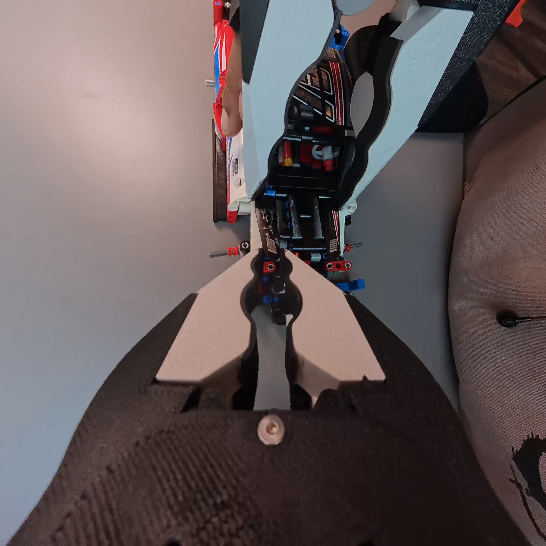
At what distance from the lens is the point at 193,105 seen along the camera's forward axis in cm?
21.4

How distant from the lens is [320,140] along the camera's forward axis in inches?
6.24

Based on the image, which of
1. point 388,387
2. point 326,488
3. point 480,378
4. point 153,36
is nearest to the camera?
point 326,488

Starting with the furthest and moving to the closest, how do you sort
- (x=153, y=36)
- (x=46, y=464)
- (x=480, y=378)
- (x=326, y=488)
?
(x=153, y=36)
(x=480, y=378)
(x=46, y=464)
(x=326, y=488)

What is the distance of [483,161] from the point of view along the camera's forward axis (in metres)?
0.25

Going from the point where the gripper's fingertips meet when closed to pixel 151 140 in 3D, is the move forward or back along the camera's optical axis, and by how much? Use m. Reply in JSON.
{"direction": "forward", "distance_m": 0.046}

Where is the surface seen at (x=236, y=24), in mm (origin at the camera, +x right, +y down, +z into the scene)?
(-16, -109, 101)

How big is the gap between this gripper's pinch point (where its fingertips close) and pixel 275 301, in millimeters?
38

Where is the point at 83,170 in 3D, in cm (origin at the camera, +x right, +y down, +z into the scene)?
(-15.1, -8.1, 18.2)

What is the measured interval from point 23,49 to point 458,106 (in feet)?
1.41

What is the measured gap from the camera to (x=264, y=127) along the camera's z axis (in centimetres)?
11.3

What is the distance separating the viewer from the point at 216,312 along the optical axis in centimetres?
8.6

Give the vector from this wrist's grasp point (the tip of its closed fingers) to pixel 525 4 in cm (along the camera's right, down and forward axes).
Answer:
(197.5, -209.2, 164.2)

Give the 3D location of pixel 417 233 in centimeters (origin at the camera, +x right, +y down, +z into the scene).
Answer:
(15.3, -4.2, 24.3)

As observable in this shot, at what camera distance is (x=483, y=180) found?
0.23 meters

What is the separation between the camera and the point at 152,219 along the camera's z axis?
18.6 cm

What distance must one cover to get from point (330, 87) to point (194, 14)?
7.60 inches

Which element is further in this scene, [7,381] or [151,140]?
[151,140]

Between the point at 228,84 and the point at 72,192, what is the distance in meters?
0.14

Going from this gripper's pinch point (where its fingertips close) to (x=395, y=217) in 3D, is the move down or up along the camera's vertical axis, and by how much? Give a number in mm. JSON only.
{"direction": "up", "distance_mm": 43}

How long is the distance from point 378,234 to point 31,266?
28.9 cm

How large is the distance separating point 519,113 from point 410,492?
1.229 feet

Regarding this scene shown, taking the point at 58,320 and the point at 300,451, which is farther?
the point at 58,320

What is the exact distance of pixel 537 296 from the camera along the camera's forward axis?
0.17 metres

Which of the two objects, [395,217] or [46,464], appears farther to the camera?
[395,217]

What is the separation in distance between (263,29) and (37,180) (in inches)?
7.72

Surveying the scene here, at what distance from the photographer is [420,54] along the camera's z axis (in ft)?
0.32
